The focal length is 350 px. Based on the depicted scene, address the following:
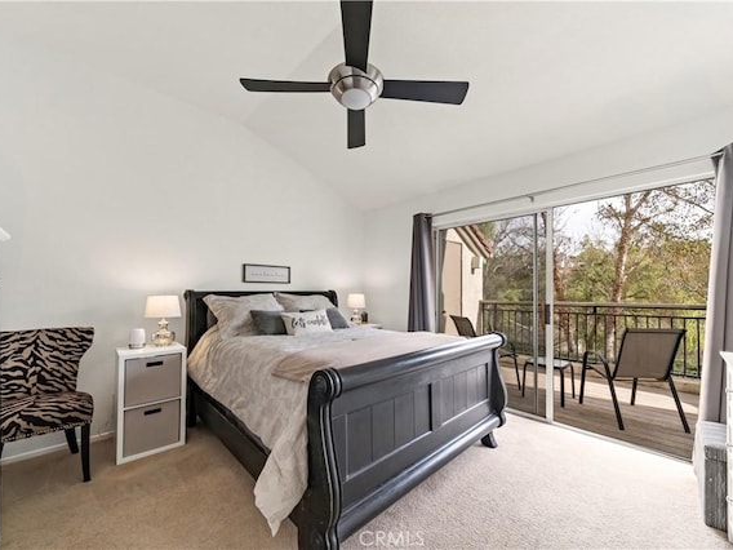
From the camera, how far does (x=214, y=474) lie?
2344mm

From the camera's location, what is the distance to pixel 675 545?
1640 millimetres

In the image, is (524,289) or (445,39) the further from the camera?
(524,289)

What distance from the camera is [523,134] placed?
302 centimetres

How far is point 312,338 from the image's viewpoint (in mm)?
2841

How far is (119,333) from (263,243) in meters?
1.63

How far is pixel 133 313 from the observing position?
10.3 ft

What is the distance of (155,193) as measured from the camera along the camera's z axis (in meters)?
3.28

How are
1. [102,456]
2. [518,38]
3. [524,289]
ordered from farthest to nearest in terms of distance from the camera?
[524,289] > [102,456] > [518,38]

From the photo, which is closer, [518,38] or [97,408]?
[518,38]

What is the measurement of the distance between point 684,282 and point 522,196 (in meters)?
2.34

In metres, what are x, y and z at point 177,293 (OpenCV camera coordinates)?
(-1.83, 0.18, 3.41)

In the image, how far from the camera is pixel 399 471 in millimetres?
1876

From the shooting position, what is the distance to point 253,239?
396 centimetres

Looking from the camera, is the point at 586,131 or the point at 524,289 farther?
the point at 524,289

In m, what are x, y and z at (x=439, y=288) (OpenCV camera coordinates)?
(0.93, 0.17, 4.36)

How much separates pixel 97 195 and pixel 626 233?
546cm

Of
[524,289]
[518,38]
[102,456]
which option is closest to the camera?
[518,38]

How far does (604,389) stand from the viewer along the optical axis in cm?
400

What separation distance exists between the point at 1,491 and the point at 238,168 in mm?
3112

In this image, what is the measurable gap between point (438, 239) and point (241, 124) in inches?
104

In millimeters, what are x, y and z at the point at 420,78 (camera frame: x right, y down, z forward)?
(416, -1515, 2656)

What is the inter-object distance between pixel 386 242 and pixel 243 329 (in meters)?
2.35
